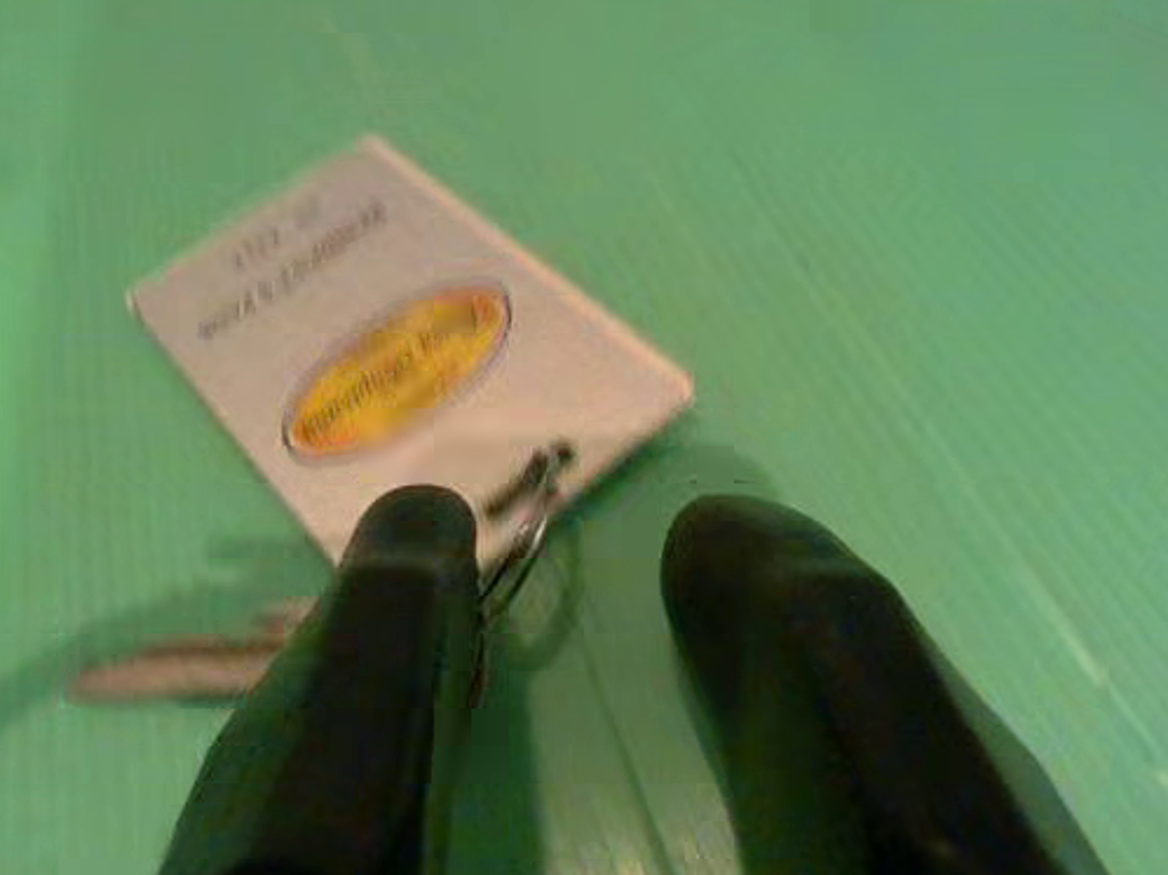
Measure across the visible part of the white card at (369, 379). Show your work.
Actual span ≈ 5.3 cm
Endpoints: (258, 468), (528, 254)
Apparent span = √((528 - 258)² + (468 - 254)²) = 345 px
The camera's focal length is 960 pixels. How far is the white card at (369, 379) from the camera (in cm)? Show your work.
Depth = focal length × actual span / apparent span = 960 × 5.3 / 345 = 14.7 cm
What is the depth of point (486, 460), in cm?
12.8
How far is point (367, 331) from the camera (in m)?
0.15
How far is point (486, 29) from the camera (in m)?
0.21
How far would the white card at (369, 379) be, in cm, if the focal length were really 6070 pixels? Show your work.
Depth = focal length × actual span / apparent span = 6070 × 5.3 / 345 = 93.2 cm
